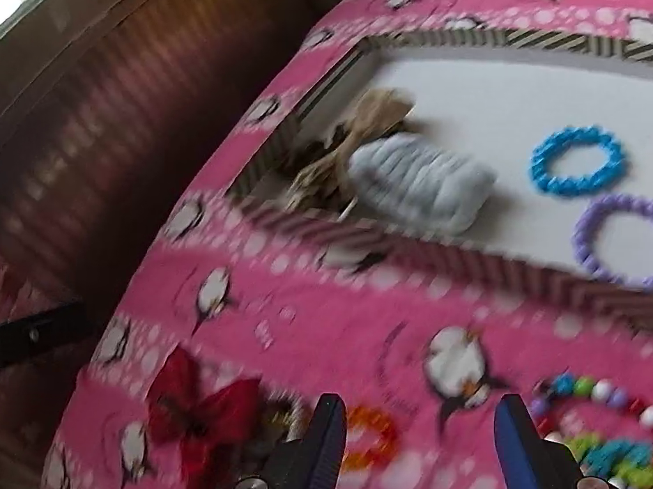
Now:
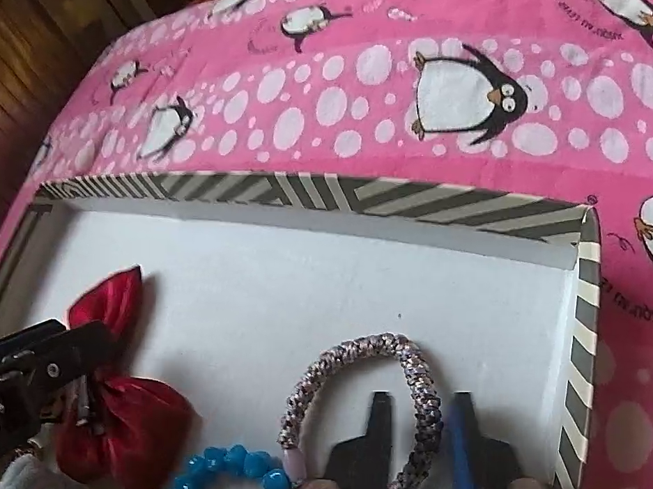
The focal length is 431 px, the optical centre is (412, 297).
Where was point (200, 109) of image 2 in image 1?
[491, 21]
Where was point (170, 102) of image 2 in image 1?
[461, 16]
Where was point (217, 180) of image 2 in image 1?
[552, 35]
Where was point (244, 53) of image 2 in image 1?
[513, 1]
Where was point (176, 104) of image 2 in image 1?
[469, 17]
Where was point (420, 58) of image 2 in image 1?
[629, 17]
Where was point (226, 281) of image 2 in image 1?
[548, 83]
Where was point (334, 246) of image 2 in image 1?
[606, 76]
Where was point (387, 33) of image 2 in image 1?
[607, 4]
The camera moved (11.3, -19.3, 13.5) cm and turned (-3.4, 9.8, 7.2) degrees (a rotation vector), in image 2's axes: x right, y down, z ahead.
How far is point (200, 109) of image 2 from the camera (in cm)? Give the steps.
Match in image 1: (491, 21)
Lens distortion: too large to triangulate
Estimated depth ≈ 22.5 cm
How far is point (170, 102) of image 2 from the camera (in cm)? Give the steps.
Match in image 1: (461, 16)
Lens distortion: too large to triangulate
Estimated depth ≈ 23.9 cm
